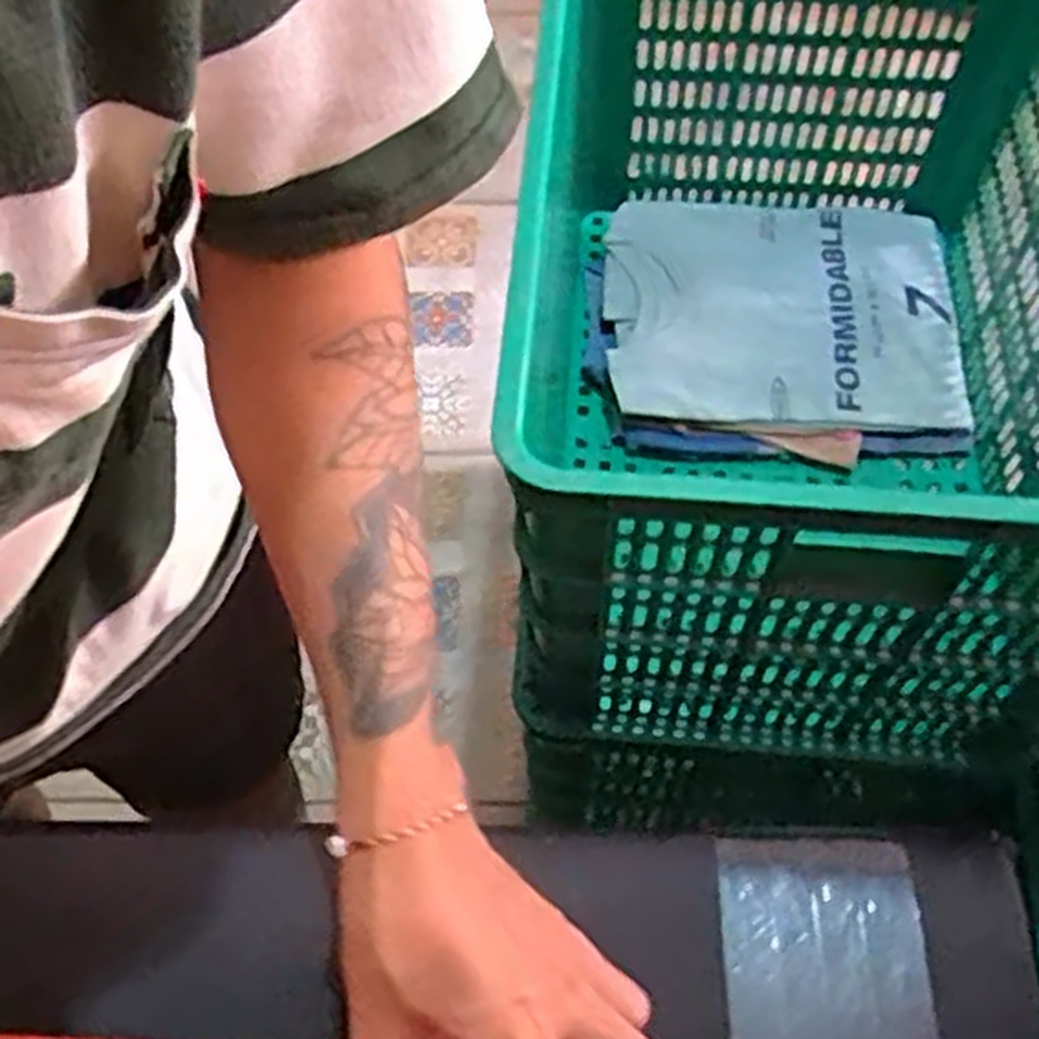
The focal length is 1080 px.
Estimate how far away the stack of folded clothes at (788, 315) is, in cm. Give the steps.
Opposite edges: (602, 315), (957, 324)
True size ≈ 34.8 cm
Apparent size = √((957 − 602)² + (324 − 315)²) = 355 px
Depth = focal length × true size ÷ apparent size = 1080 × 34.8 ÷ 355 = 105.9 cm
